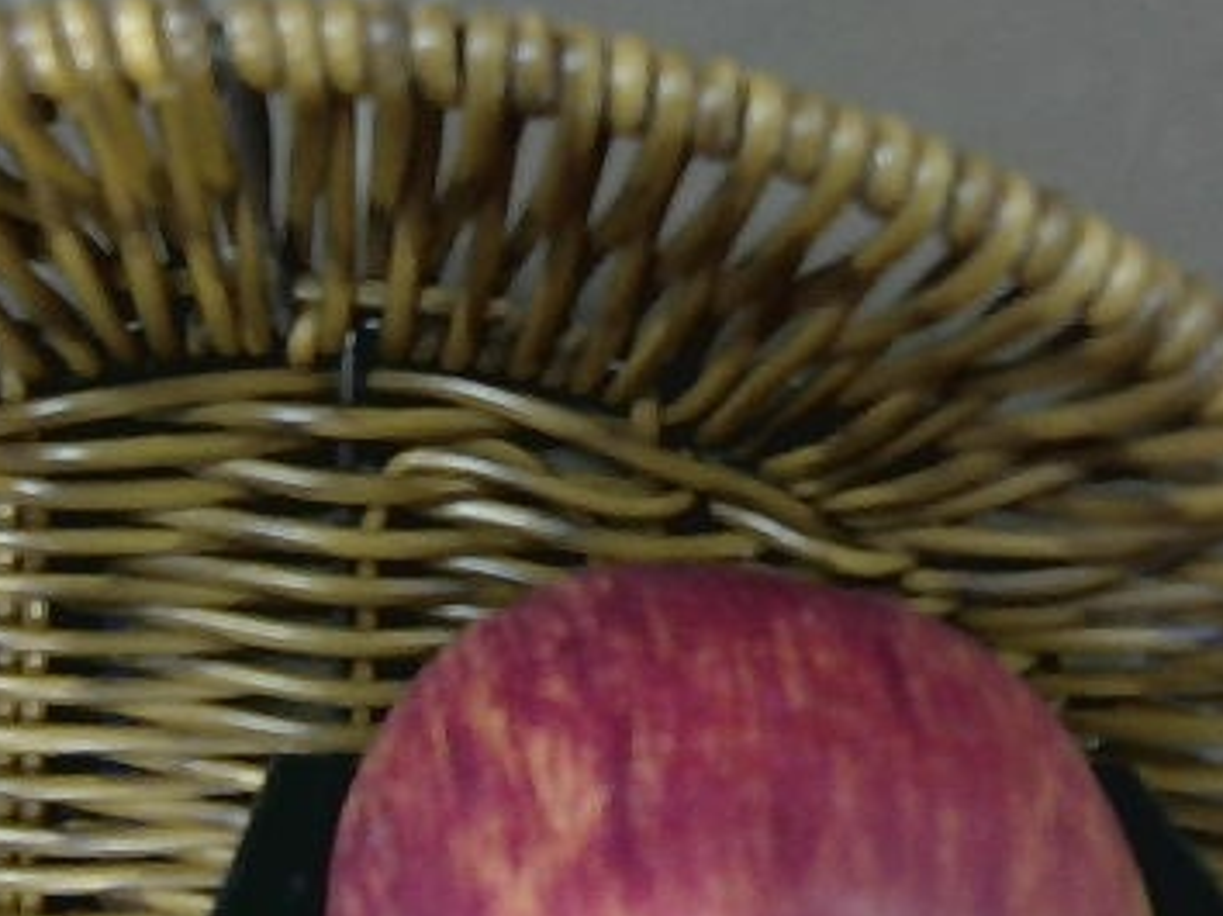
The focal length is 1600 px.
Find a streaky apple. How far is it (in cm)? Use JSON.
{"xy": [720, 852], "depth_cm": 9.9}
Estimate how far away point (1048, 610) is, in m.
0.149
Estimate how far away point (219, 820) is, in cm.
15.8
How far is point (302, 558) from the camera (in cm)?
15.4
